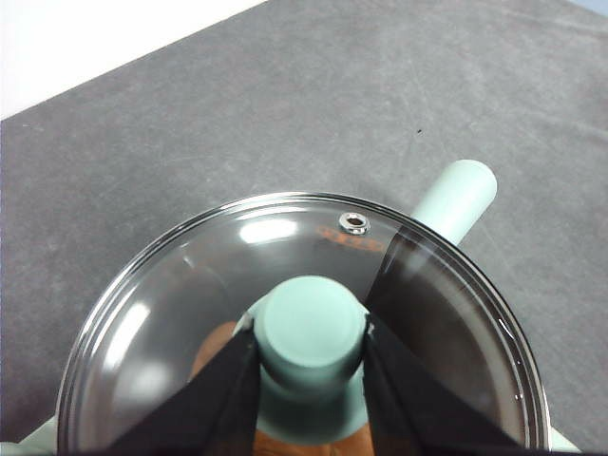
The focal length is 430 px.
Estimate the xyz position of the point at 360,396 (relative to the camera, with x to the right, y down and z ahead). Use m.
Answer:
(0.013, 0.046, 0.118)

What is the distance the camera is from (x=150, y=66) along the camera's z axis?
474 millimetres

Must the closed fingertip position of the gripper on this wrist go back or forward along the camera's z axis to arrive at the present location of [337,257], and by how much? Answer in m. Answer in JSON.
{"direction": "forward", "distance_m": 0.063}

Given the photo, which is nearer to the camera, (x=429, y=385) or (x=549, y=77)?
(x=429, y=385)

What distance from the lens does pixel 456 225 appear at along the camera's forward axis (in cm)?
22.5

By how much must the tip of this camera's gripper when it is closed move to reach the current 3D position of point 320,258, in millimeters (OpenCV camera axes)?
(3, -16, 64)

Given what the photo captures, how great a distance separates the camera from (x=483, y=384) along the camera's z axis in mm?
156

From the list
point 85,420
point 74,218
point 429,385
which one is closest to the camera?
point 429,385

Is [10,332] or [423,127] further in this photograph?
[423,127]

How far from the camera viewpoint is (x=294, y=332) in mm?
108

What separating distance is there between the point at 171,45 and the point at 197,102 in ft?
0.358

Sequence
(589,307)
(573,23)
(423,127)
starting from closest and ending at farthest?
(589,307) < (423,127) < (573,23)

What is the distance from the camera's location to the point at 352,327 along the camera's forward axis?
110mm

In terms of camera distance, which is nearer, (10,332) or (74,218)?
(10,332)

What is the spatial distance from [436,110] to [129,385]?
401mm

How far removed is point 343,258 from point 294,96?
0.313m

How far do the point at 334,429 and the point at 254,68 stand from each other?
1.428ft

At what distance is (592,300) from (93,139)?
17.65 inches

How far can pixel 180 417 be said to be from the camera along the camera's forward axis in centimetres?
7.6

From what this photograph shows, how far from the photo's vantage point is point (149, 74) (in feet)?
1.529

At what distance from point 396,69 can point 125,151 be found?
0.995 feet

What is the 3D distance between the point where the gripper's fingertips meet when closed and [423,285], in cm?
6.9

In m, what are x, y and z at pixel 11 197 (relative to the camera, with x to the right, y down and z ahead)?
(-0.253, -0.026, 0.366)

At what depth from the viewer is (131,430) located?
0.073 metres

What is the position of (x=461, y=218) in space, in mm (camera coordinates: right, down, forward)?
(79, -5, 227)

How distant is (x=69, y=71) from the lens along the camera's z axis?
44.1cm

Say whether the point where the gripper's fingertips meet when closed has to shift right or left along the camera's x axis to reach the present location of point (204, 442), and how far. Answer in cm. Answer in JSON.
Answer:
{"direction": "left", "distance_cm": 1.9}
